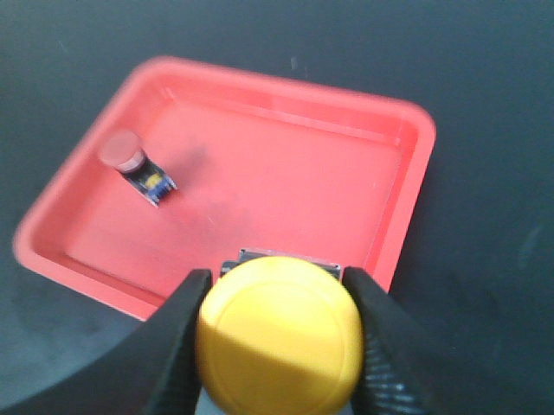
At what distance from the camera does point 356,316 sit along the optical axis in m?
0.098

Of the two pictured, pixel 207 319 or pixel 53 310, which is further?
pixel 53 310

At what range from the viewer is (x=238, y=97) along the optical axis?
47.4 centimetres

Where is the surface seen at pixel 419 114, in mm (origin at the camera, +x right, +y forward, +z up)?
(131, 393, 73)

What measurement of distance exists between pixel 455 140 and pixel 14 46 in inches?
23.85

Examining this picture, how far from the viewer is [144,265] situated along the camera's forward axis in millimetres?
400

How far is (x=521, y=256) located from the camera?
34.7 centimetres

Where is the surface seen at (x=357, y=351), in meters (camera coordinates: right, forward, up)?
(0.018, 0.095, -0.035)

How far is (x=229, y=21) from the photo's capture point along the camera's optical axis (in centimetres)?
56.3

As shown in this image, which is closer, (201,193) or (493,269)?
(493,269)

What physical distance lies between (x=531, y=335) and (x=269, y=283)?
0.995 ft

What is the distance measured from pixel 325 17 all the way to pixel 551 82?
26.0 cm

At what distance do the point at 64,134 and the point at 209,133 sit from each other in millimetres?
181

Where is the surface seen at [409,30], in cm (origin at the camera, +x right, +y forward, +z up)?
(15.5, 49.7, 18.9)

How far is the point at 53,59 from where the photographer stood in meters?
0.587

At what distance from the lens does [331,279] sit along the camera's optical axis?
0.339ft

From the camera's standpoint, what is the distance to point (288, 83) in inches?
17.46

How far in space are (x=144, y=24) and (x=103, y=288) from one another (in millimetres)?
389

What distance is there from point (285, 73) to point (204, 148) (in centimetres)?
13.1

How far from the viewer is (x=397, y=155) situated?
16.18 inches

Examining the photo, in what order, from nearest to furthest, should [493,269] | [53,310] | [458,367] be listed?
[458,367] → [493,269] → [53,310]

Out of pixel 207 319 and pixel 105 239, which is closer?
pixel 207 319

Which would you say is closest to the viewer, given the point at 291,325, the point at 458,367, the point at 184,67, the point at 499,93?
the point at 458,367
